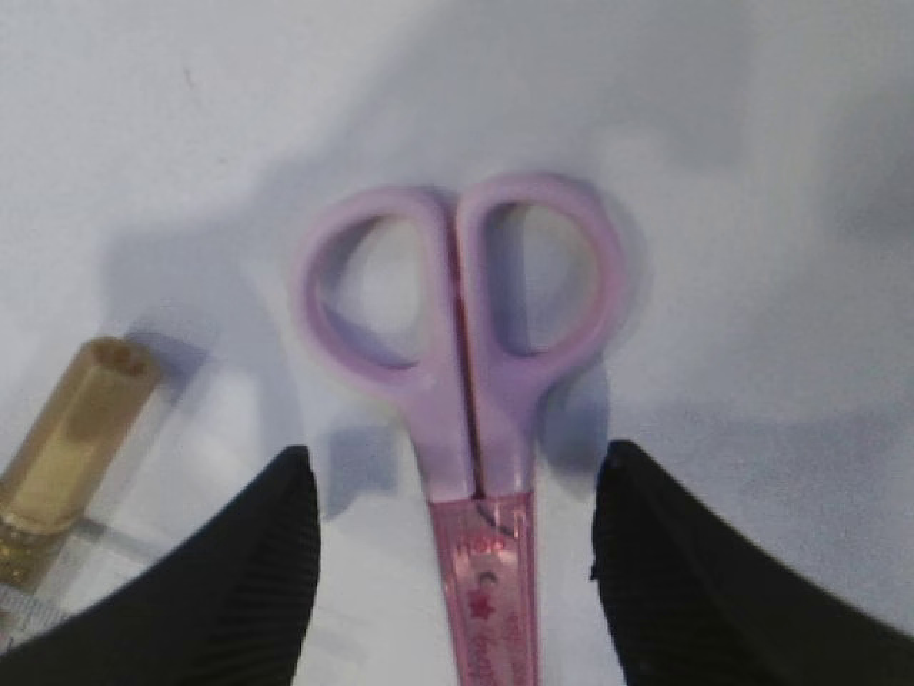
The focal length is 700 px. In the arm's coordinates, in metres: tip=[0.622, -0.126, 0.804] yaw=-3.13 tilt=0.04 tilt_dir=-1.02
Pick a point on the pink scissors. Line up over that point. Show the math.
Pink scissors: pixel (479, 429)
Going straight down, the gripper lands at: (452, 464)
Gap right in the image: about 0.004 m
Gap up in the image: about 0.007 m
Image right, in the arm's axes = (cos(yaw), sin(yaw)) = (cos(-3.13), sin(-3.13)) = (-1.000, -0.012)
Image up, in the arm's axes = (-sin(yaw), cos(yaw)) = (0.012, -1.000)
Move = gap right * image right + gap up * image up = 0.004 * (-1.000, -0.012) + 0.007 * (0.012, -1.000) = (-0.004, -0.007) m
New position = tip + move = (0.622, -0.126) + (-0.004, -0.007) = (0.618, -0.133) m
Distance to move = sqrt((-0.004)^2 + (-0.007)^2) = 0.008 m
Already lined up (within 0.02 m)? 0.008 < 0.02, so yes
